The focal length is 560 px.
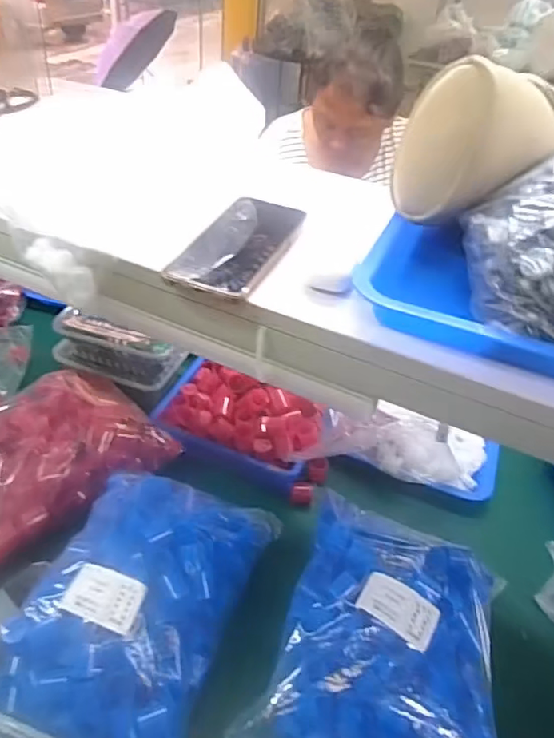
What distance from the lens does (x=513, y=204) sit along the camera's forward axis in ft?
1.42

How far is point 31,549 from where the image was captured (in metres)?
0.72

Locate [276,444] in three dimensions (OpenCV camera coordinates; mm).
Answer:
(-2, 109, 815)

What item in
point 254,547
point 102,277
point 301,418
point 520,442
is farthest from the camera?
point 301,418

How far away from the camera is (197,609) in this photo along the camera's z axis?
60.9 cm

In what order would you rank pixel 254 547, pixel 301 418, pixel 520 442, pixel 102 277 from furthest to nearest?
1. pixel 301 418
2. pixel 254 547
3. pixel 102 277
4. pixel 520 442

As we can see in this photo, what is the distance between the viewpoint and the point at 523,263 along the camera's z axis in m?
0.39

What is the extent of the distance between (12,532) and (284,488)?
374 mm

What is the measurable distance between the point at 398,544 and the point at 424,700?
0.16 metres

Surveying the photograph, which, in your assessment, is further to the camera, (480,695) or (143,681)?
(480,695)

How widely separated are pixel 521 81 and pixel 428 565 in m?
0.50

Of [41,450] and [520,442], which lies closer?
[520,442]

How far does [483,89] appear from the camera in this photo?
0.45 m

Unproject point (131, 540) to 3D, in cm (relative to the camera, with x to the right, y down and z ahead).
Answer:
(-16.4, 19.2, 62.4)

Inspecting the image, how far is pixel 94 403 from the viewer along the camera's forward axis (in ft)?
2.52

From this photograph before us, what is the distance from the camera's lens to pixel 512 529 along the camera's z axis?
835 mm

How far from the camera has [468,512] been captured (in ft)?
2.83

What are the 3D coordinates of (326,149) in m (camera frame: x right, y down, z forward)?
(0.103, -0.463, 1.179)

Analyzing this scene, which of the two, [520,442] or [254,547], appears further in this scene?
[254,547]

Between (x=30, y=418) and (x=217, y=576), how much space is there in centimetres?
35.9

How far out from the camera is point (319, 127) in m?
1.16

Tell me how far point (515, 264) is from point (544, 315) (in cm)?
4.0

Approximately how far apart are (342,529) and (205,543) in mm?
164
